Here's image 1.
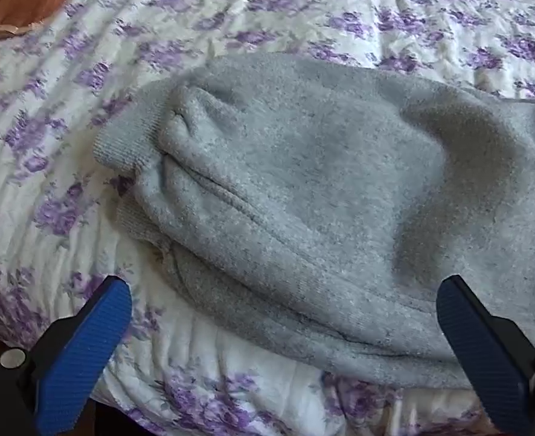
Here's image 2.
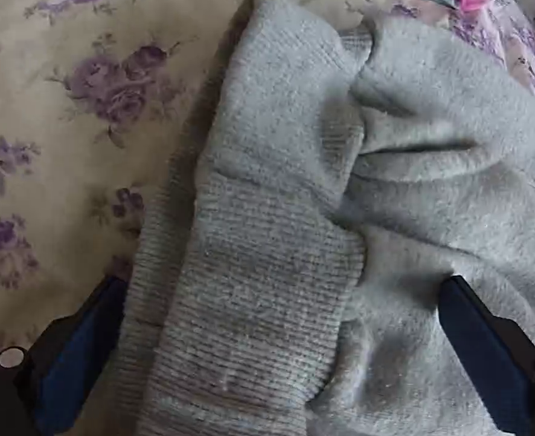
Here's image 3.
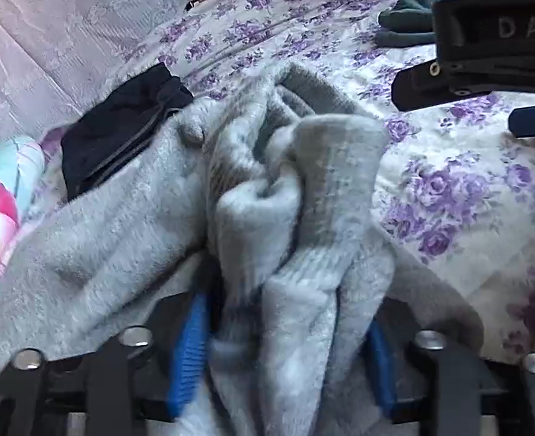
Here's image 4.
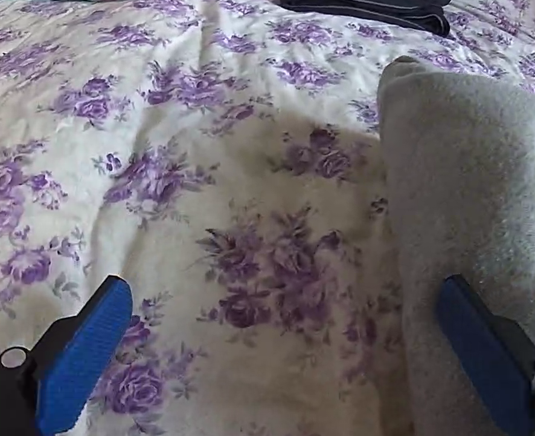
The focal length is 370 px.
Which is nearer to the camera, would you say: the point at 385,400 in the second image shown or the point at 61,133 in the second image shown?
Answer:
It looks like the point at 385,400 in the second image shown is nearer.
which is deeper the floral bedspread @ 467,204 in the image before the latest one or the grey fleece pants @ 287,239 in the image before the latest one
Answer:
Farther: the floral bedspread
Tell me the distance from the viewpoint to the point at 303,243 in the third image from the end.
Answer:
It's about 8.9 cm away.
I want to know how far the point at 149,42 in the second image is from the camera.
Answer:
Its depth is about 14.1 cm.
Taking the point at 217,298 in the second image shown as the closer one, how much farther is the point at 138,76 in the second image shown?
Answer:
5.3 cm more distance.
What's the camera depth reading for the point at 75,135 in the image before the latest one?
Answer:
Roughly 60.2 cm from the viewpoint.
